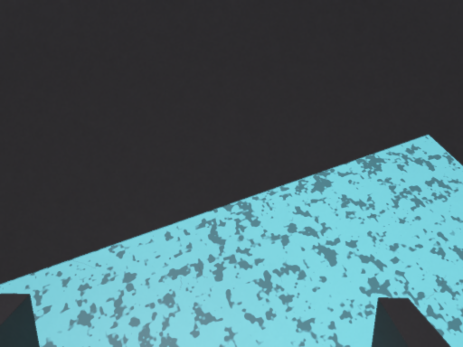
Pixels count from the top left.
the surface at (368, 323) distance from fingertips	140 mm
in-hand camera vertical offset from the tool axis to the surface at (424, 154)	10 mm up
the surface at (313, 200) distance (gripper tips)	172 mm
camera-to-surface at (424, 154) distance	289 mm
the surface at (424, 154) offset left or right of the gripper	166 mm right
